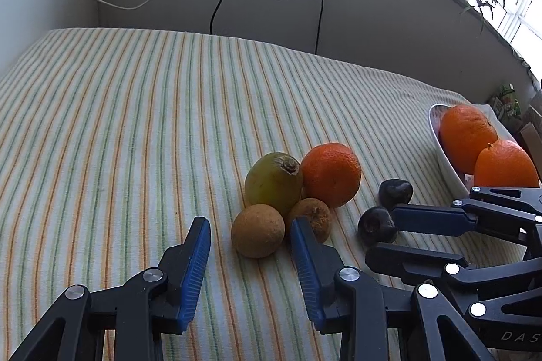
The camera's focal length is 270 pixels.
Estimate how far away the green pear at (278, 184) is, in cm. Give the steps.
Actual size ≈ 3.2 cm
Opposite edges: (247, 173), (304, 194)
Size in pixels = √((304 − 247)² + (194 − 173)²) = 61 px
Distance from the camera = focal length × actual size ÷ size in pixels = 270 × 3.2 ÷ 61 = 14.2 cm
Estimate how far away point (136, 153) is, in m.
0.147
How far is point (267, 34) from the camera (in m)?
0.462
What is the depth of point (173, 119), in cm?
17.1
